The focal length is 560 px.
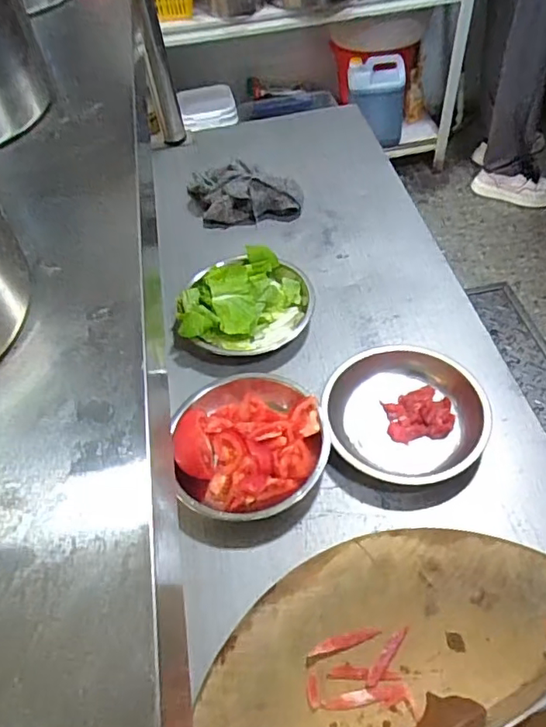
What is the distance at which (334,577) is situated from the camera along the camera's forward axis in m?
0.41

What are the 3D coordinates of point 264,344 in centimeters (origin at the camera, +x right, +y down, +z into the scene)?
(-0.9, -2.1, 60.3)

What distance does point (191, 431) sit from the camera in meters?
0.51

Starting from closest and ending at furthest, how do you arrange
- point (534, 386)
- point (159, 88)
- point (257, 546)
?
point (257, 546) < point (159, 88) < point (534, 386)

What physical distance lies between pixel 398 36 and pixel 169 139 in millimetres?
1166

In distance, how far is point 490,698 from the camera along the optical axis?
358mm

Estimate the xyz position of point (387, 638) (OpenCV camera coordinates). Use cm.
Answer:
(7.9, 19.0, 38.6)

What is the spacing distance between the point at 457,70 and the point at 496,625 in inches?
80.27

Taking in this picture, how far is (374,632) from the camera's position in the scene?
0.39 m

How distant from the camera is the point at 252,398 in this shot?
55.3 cm

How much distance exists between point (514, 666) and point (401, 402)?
23.9 centimetres

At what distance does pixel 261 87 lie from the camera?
76.28 inches

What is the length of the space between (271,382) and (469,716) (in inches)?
12.55

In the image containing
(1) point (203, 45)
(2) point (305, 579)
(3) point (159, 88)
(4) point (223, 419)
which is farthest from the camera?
(1) point (203, 45)

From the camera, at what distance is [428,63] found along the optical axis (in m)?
1.85

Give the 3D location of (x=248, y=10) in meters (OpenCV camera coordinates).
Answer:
(-0.070, -1.006, 1.592)

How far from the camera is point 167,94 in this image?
842 millimetres

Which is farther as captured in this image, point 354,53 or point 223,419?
point 354,53

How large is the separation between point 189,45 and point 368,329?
4.440 ft

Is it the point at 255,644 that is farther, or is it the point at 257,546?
the point at 257,546

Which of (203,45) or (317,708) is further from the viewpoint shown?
(203,45)

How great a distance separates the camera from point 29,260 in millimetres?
264

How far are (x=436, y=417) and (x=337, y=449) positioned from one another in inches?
4.04
